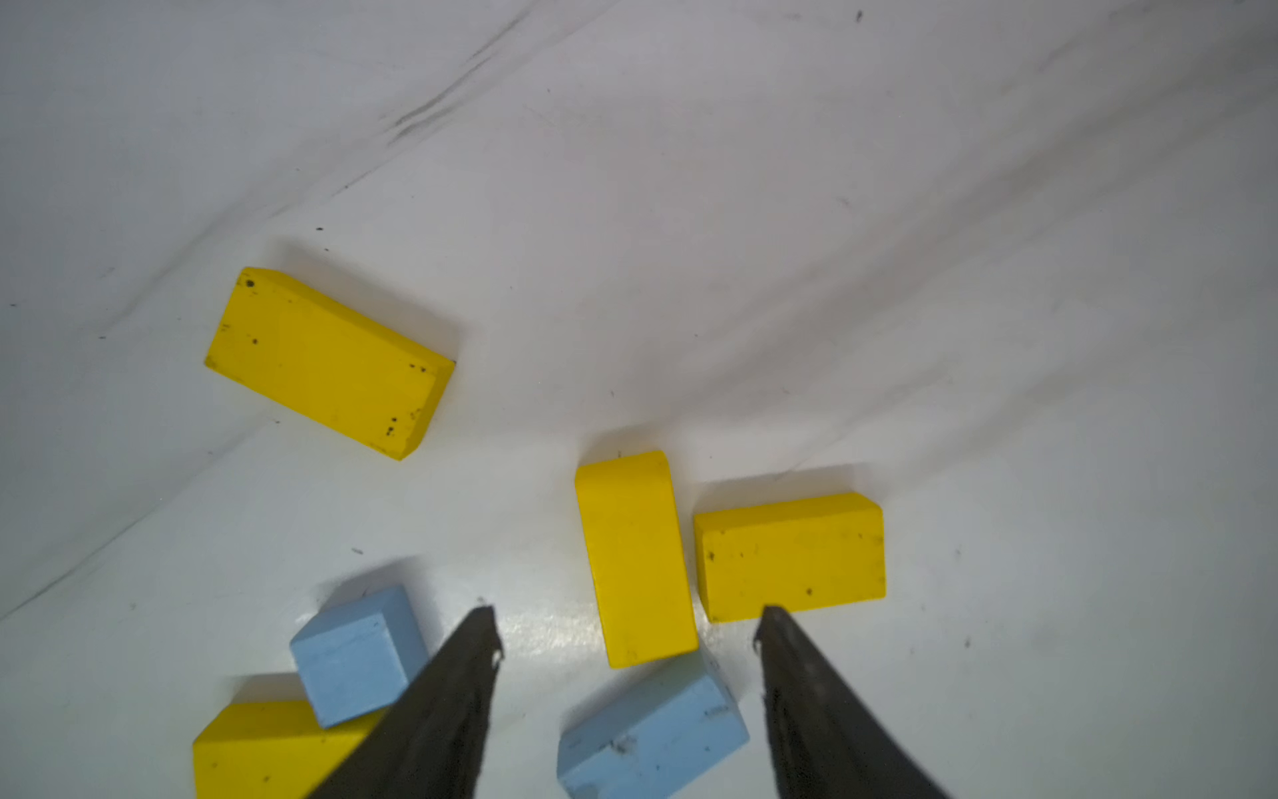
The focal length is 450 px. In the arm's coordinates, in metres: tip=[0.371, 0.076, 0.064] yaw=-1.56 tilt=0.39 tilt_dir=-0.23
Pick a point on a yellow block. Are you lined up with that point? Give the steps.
Yellow block: pixel (295, 345)
Spot straight below the gripper: (612, 543)
Offset right in the picture ~ -0.091 m
Offset up in the picture ~ 0.057 m
Picture right, in the arm's axes = (cos(yaw), sin(yaw)) = (cos(-1.56), sin(-1.56)) = (0.011, -1.000)
Picture up, in the arm's axes = (-sin(yaw), cos(yaw)) = (1.000, 0.011)
Move = offset right * picture right + offset up * picture up = -0.091 * (0.011, -1.000) + 0.057 * (1.000, 0.011) = (0.056, 0.092) m
New position = tip + move = (0.371, 0.076) + (0.056, 0.092) = (0.427, 0.168) m
Distance to move = sqrt(0.056**2 + 0.092**2) = 0.108 m
Lined up (within 0.02 m)? 0.108 >= 0.02, so no
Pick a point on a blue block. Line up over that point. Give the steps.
Blue block: pixel (357, 647)
Spot straight below the gripper: (612, 543)
Offset right in the picture ~ -0.078 m
Offset up in the picture ~ -0.030 m
Picture right, in the arm's axes = (cos(yaw), sin(yaw)) = (cos(-1.56), sin(-1.56)) = (0.011, -1.000)
Picture up, in the arm's axes = (-sin(yaw), cos(yaw)) = (1.000, 0.011)
Move = offset right * picture right + offset up * picture up = -0.078 * (0.011, -1.000) + (-0.030) * (1.000, 0.011) = (-0.031, 0.078) m
New position = tip + move = (0.371, 0.076) + (-0.031, 0.078) = (0.340, 0.154) m
Distance to move = sqrt((-0.031)**2 + 0.078**2) = 0.084 m
Lined up to begin with (within 0.02 m)? 0.084 >= 0.02, so no
